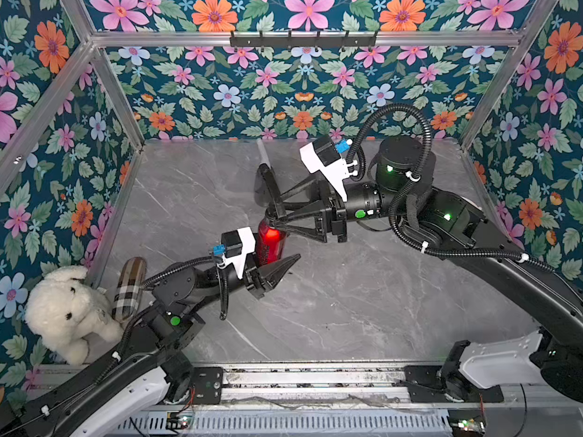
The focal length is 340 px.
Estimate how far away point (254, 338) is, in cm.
82.7
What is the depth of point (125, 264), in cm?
91.9
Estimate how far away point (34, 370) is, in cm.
76.8
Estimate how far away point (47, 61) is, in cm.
81.7
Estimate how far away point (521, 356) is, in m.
0.51
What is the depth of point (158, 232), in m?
1.00
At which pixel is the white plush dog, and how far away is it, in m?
(64, 311), 0.678 m
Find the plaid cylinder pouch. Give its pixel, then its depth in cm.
(127, 295), 84.8 cm
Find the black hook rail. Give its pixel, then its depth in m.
(347, 42), 0.939 m
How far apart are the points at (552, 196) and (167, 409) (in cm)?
105.4
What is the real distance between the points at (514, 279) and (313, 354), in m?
0.53
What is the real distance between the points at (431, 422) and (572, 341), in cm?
44.4
